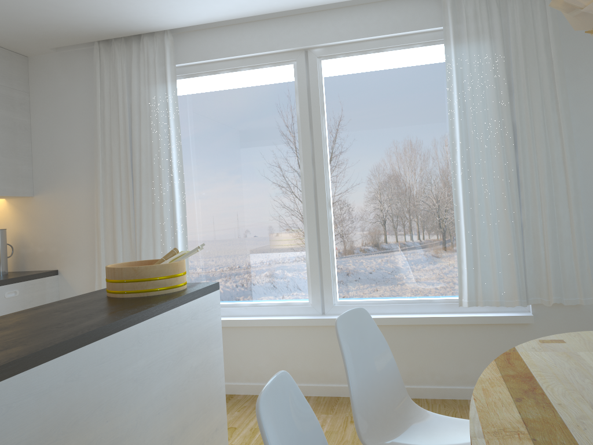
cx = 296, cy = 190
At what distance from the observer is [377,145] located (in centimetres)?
362

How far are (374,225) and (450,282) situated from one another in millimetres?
638

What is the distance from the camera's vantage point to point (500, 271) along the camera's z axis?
321 cm

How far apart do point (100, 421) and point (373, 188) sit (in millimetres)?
2409

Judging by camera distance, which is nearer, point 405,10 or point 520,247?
point 520,247

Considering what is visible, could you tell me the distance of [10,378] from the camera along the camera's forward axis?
4.31 feet

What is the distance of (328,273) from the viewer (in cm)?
364

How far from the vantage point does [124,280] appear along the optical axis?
2.32 meters

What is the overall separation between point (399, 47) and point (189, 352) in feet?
8.07

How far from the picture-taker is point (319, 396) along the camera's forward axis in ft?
11.7

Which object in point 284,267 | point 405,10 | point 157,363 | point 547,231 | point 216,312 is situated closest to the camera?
point 157,363

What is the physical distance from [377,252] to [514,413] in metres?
2.27

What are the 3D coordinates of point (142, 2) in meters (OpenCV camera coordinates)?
(-1.00, -1.21, 3.31)

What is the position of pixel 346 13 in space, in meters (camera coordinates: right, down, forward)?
(0.35, -1.24, 3.60)

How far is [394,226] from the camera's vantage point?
3.57 m

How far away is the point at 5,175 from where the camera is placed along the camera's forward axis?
12.8ft

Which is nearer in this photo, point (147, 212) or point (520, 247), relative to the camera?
point (520, 247)

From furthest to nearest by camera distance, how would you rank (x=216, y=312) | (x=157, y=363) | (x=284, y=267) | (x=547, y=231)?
1. (x=284, y=267)
2. (x=547, y=231)
3. (x=216, y=312)
4. (x=157, y=363)

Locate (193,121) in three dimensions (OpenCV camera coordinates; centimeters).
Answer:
(-80, -53, 396)

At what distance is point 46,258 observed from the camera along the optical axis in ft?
13.5

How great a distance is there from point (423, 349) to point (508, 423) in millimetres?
2217

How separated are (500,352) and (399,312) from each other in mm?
672

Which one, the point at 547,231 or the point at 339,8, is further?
the point at 339,8
